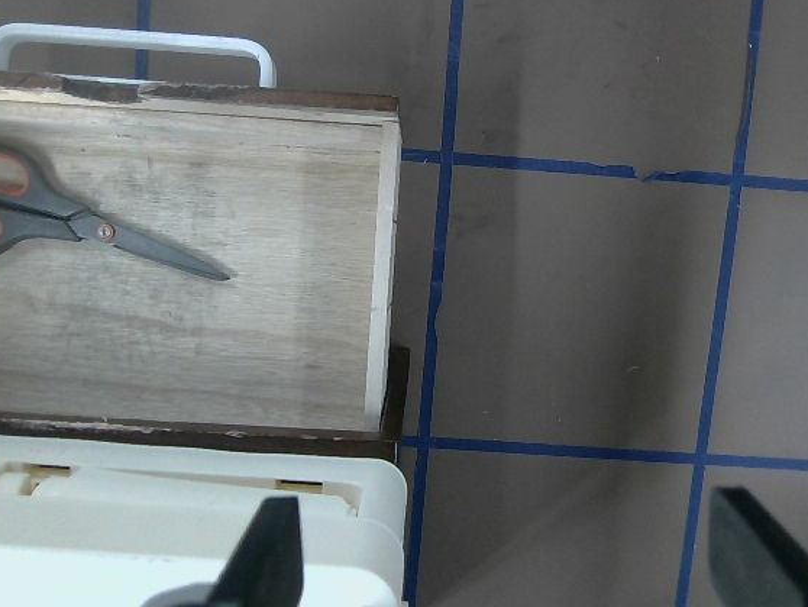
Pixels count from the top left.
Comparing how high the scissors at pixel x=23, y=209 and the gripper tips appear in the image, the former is higher.
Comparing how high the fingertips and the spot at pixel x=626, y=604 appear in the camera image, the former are higher.
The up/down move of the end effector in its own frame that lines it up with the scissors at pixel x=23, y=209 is 6.4 cm up.
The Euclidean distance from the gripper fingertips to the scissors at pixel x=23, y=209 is 38.2 cm.
